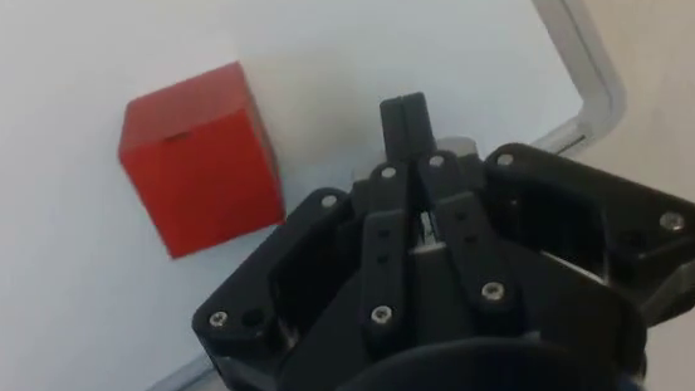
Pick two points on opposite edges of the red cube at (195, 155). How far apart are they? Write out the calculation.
Real size ≈ 6.6 cm
Endpoints: (170, 87), (228, 240)
Apparent size = sqrt((228 - 170)^2 + (240 - 87)^2) = 164 px
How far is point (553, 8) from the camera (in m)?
0.314
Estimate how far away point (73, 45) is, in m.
0.296
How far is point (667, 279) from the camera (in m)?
0.155
